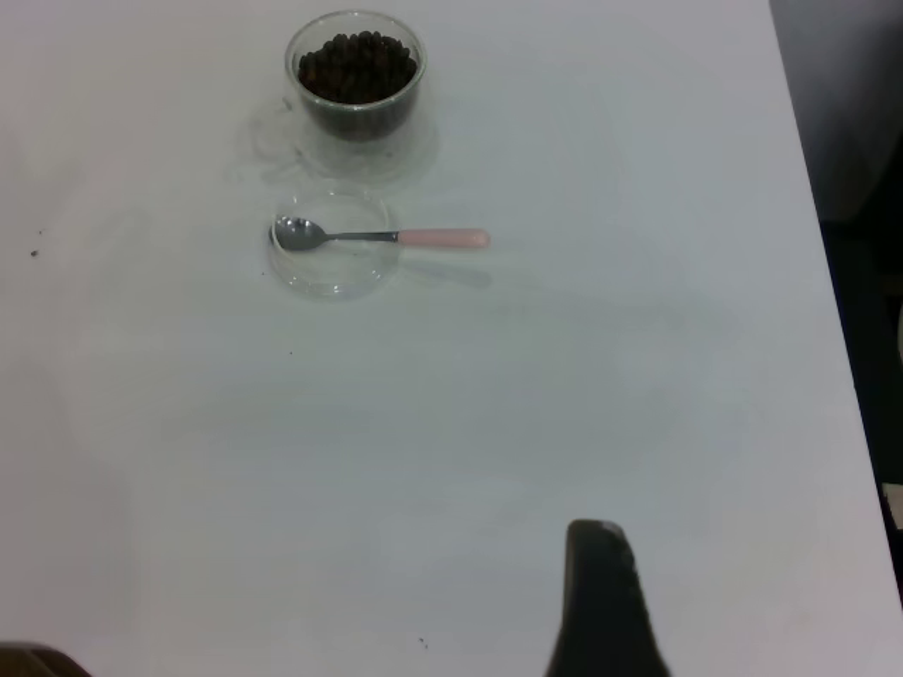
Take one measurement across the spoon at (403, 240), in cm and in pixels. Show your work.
Physical span ≈ 13.9 cm
Endpoints: (271, 232), (487, 246)
Span in pixels = √((487 - 271)² + (246 - 232)²) = 216 px
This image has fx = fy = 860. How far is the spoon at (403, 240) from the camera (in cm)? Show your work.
Depth = focal length · physical span / span in pixels = 860 · 13.9 / 216 = 55.3 cm
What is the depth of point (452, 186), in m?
0.584
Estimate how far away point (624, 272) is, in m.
0.551
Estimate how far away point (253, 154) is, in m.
0.595
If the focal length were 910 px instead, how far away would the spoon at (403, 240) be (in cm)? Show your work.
Depth = focal length · physical span / span in pixels = 910 · 13.9 / 216 = 58.6 cm
